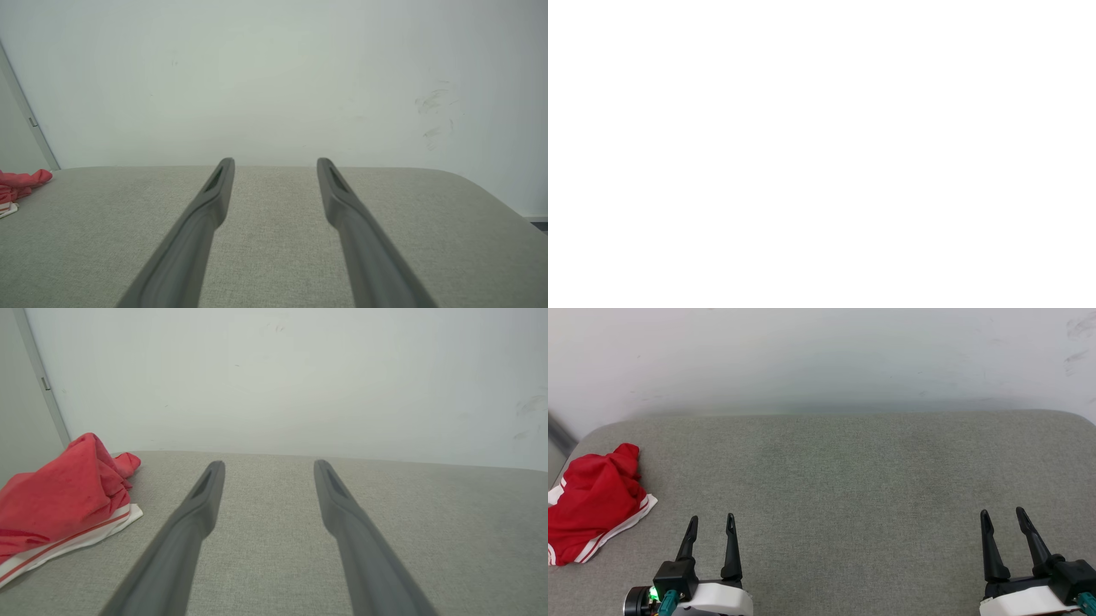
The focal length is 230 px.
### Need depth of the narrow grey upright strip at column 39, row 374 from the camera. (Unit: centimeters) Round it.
59 cm, roughly.

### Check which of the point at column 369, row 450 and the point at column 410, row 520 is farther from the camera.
Looks like the point at column 369, row 450.

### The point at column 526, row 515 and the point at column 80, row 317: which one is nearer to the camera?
The point at column 526, row 515, it seems.

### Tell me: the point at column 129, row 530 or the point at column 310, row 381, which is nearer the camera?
The point at column 129, row 530 is closer.

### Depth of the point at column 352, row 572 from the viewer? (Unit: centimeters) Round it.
Somewhere near 7 cm.

